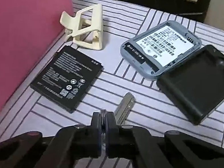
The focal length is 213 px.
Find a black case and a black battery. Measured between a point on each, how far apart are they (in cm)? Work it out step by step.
Black case: pixel (200, 82), depth ≈ 20.2 cm
Black battery: pixel (66, 79), depth ≈ 21.0 cm
Offset across the image ≈ 13.7 cm
Depth offset = 21.0 − 20.2 = 0.8 cm
Straight-line distance = √(offset across the image² + depth offset²) = √(13.7² + 0.8²) = 13.7 cm
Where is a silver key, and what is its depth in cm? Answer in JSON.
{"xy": [125, 107], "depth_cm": 19.9}
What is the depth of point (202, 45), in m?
0.255
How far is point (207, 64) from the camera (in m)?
0.216
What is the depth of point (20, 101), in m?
0.208
